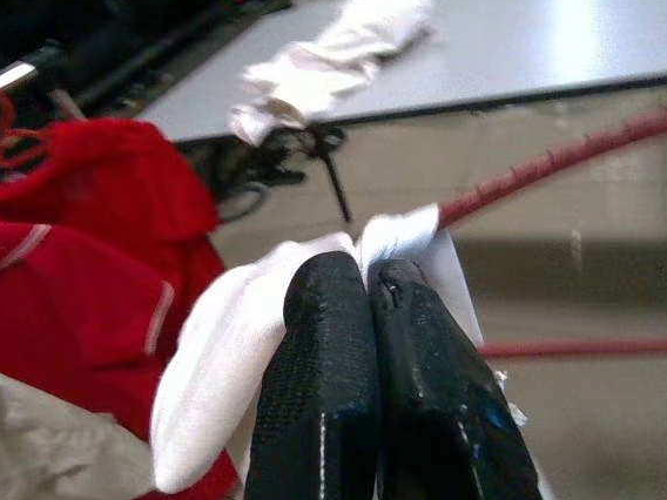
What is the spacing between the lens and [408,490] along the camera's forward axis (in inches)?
2.45

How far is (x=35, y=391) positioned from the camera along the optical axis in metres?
0.52

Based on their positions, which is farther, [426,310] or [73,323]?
[73,323]

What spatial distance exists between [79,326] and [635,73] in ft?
2.25

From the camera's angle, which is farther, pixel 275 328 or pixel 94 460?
pixel 94 460

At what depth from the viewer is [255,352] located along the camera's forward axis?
3.74 inches

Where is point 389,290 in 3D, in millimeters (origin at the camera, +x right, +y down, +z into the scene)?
(9, 7, 77)

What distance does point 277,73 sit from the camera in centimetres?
67.7

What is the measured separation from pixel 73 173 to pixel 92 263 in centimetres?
14.8

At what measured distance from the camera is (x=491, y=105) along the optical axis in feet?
1.71

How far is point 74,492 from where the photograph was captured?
0.61m

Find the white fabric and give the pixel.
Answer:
(236, 331)

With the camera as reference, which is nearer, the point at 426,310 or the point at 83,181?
the point at 426,310

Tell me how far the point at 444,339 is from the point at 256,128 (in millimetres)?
632

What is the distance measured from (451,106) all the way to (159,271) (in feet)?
1.65

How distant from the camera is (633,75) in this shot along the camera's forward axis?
45.6 centimetres

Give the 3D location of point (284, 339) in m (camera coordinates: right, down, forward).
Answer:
(-0.007, 0.014, 0.072)

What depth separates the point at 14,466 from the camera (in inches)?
21.48
